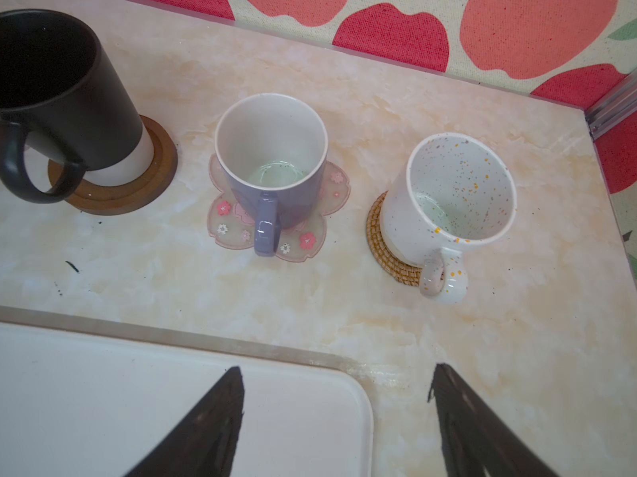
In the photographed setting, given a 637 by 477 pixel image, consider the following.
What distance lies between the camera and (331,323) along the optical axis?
255mm

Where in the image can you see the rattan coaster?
(382, 243)

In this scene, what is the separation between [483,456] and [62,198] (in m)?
0.291

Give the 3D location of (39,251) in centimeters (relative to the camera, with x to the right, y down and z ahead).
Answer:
(-24.7, 1.0, 25.6)

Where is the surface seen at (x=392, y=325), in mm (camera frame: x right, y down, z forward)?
(73, 78, 258)

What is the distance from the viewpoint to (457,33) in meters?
0.375

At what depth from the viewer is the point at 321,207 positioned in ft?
0.966

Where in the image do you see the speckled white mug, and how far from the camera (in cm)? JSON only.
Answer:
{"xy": [457, 190], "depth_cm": 25.8}

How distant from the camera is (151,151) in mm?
281

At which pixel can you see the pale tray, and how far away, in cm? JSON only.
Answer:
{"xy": [117, 392], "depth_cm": 22.2}

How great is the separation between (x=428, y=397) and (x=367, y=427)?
0.203 feet

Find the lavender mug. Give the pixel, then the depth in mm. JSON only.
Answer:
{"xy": [271, 165], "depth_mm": 297}

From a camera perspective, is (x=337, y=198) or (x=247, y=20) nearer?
(x=337, y=198)

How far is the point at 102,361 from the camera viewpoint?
0.749 feet

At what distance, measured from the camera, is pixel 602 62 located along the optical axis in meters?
0.368

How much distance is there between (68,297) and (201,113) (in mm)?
216

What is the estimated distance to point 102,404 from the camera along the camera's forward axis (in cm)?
21.9

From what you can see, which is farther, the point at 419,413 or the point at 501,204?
the point at 419,413

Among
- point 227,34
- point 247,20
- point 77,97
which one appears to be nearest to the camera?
point 77,97

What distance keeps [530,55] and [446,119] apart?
0.593 ft

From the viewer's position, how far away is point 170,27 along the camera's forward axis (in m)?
0.369
